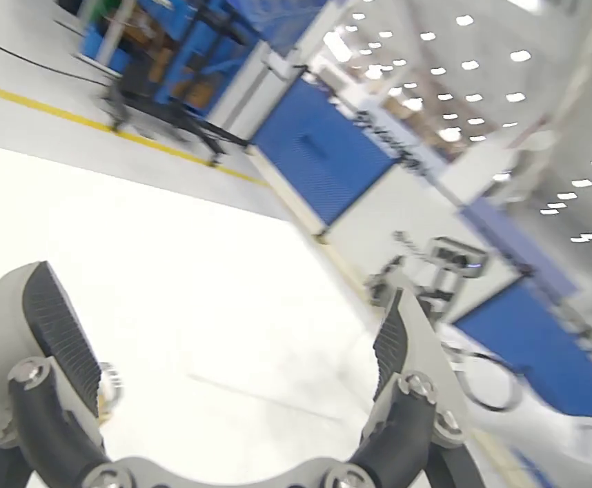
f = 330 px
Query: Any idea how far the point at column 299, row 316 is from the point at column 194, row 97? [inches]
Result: That's roughly 115.1 in.
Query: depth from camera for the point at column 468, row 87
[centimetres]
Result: 635.1 cm.
